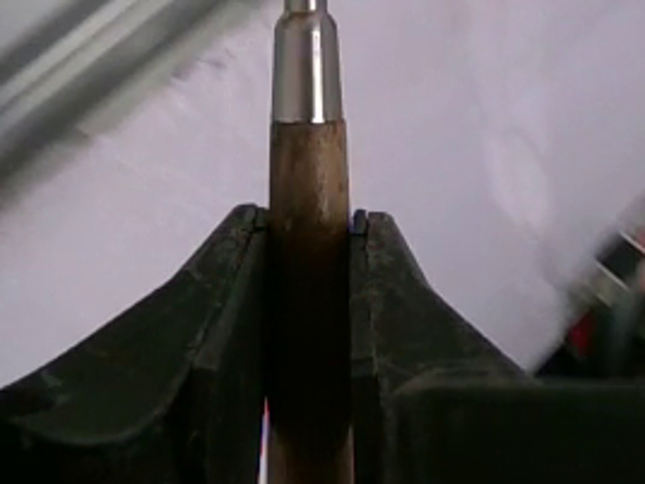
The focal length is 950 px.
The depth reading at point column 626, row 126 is 599 millimeters.
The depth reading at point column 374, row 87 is 345 millimeters.
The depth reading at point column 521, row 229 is 580 millimeters.
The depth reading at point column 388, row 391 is 80 millimeters.
